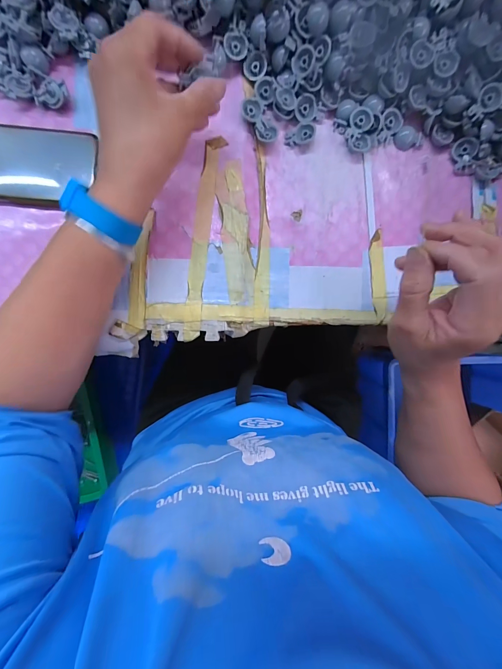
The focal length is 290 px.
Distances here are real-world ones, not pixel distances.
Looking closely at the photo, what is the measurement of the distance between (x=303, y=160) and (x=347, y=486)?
33.6cm

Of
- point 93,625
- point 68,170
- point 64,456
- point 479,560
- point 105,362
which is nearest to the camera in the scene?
point 93,625

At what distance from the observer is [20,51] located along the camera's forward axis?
0.288 meters

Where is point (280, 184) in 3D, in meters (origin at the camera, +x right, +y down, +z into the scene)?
(0.034, -0.170, 0.330)

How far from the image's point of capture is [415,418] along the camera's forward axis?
308 millimetres

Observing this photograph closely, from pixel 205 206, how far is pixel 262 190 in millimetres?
68

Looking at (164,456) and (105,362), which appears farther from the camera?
(105,362)

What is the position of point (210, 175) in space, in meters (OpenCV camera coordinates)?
(-0.044, -0.172, 0.316)

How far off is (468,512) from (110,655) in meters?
0.304

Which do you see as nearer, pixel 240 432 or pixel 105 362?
pixel 240 432

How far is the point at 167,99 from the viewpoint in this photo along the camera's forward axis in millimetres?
221

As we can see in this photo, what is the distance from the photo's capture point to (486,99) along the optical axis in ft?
0.980

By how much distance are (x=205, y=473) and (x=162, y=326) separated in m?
0.154

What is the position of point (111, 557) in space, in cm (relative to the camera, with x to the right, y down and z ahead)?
(-8.6, 13.8, 18.1)

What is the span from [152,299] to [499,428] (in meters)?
0.900

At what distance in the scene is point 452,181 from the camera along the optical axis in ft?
1.105

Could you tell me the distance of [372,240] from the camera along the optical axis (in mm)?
333

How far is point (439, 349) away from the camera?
0.753ft

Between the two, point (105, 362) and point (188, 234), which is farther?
point (105, 362)

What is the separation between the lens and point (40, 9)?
28.0 centimetres

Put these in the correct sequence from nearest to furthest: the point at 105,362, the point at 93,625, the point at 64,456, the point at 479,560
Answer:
1. the point at 93,625
2. the point at 479,560
3. the point at 64,456
4. the point at 105,362

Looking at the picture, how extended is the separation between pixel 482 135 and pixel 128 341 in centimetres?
43.3

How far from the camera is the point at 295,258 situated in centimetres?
33.1
